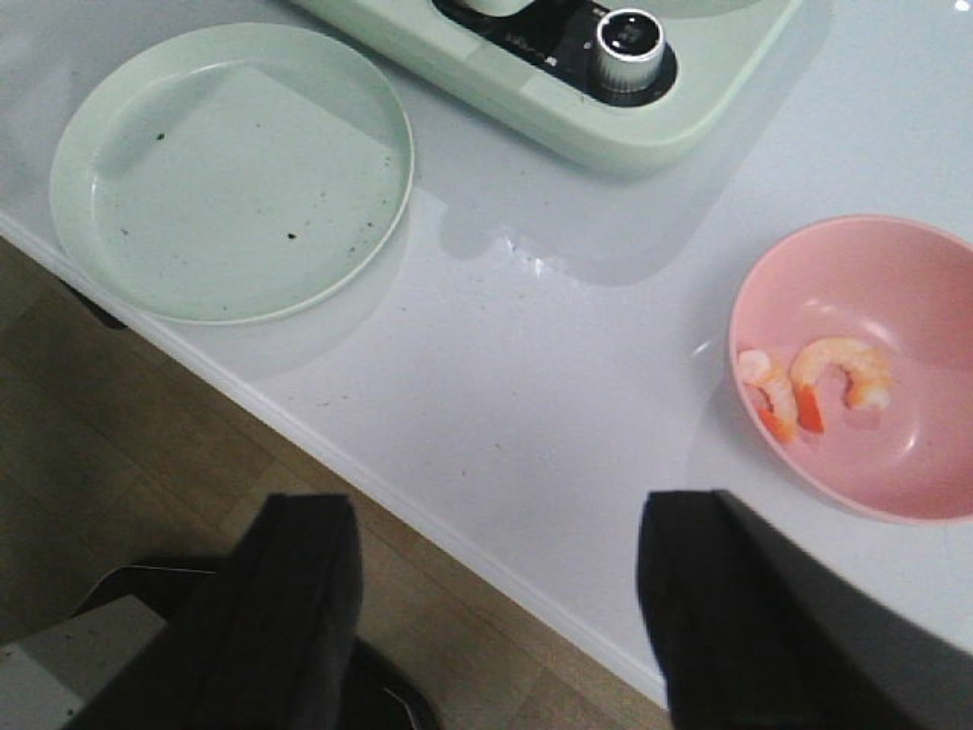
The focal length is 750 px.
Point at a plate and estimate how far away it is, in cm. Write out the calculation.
Location: (231, 174)
Endpoints: (52, 173), (411, 173)
Size in pixels = 411 - 52 = 359 px
Physical size: about 18.5 cm
Depth = focal length * physical size / size in pixels = 750 * 18.5 / 359 = 38.6 cm
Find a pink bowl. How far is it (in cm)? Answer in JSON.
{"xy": [887, 282], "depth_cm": 35.2}
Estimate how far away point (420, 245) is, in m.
0.396
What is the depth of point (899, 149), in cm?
42.0
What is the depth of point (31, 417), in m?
1.206
